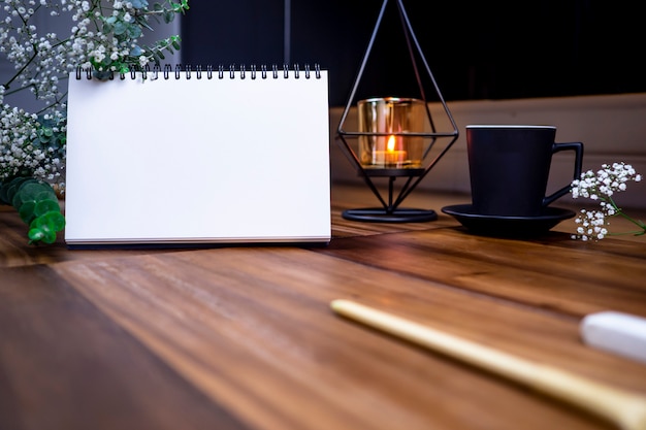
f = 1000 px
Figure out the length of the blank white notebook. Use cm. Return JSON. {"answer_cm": 21.2}
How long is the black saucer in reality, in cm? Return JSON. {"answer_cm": 11.5}
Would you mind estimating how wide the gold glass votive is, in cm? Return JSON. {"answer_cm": 6.6}
